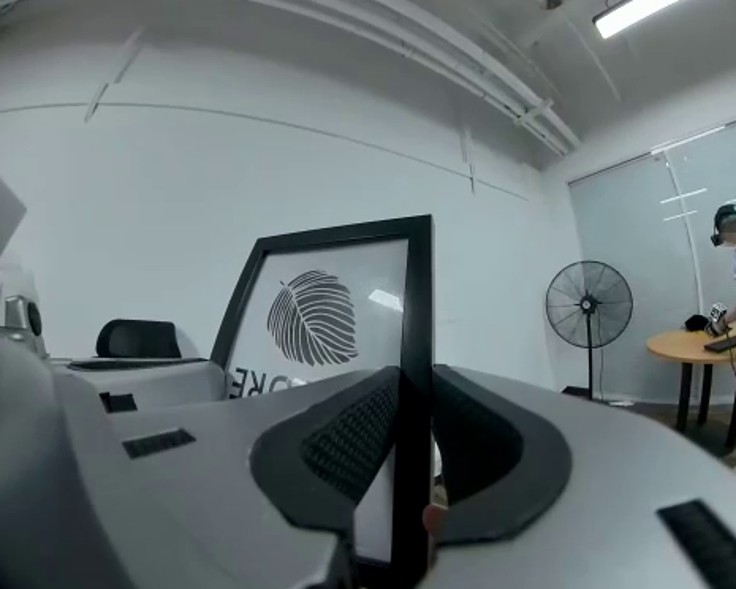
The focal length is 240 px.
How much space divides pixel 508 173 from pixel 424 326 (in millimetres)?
2431

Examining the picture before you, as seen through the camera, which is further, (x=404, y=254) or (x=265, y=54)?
(x=265, y=54)

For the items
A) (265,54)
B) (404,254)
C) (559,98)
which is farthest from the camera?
(559,98)

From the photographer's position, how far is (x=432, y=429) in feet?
0.34

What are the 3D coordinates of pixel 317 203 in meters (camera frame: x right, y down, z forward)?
(-0.267, -0.449, 1.155)

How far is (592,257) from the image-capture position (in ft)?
5.66

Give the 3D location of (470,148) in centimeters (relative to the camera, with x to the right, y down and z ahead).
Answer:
(83.8, -121.5, 162.4)

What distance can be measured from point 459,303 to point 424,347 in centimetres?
149.3

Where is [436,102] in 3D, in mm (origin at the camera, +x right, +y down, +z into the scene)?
(509, -1562, 1498)

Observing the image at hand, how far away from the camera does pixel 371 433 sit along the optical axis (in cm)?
9.1

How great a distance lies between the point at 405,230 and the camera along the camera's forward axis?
138 millimetres

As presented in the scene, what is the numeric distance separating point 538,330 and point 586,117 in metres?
2.37

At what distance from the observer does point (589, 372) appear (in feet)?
5.39

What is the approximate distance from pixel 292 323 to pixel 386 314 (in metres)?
0.06

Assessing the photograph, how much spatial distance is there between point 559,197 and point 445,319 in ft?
6.70

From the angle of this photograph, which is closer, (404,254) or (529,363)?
(404,254)

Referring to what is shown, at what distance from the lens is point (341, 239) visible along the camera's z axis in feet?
0.50

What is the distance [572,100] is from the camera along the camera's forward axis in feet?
4.91

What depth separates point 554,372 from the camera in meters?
1.98

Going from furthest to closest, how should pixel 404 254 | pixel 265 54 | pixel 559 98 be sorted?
pixel 559 98 → pixel 265 54 → pixel 404 254

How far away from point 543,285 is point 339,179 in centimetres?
207.7

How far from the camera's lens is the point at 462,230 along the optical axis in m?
1.53
